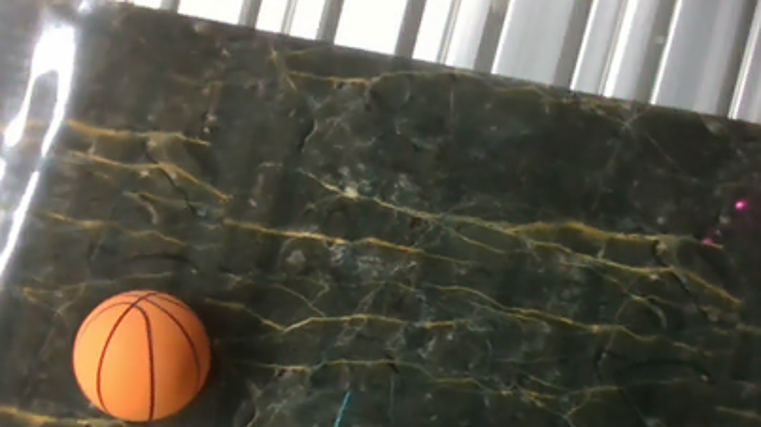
true width of the basketball: 2.3 inches
the basketball depth from viewpoint: 14.5 inches
